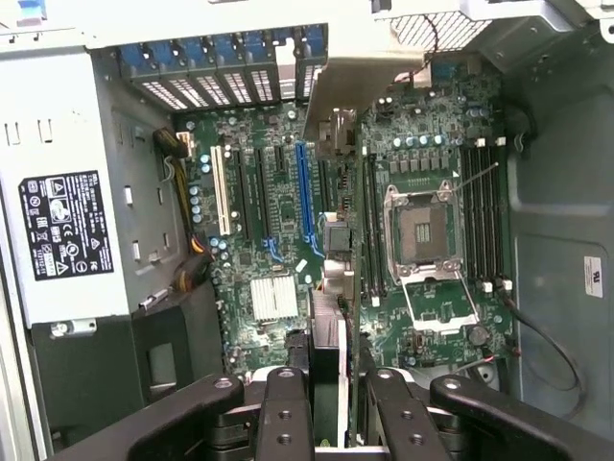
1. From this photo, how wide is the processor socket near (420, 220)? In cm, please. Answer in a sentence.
The width of the processor socket near (420, 220) is 8 centimetres.
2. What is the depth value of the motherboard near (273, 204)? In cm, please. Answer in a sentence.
From the lens, the motherboard near (273, 204) is about 38 centimetres away.
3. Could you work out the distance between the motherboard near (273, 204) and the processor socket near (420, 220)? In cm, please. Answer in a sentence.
distance from the motherboard near (273, 204) to the processor socket near (420, 220) is roughly 15 centimetres
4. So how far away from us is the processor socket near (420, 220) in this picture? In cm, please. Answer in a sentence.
Relative to the camera, the processor socket near (420, 220) sits at a depth of 38 centimetres.
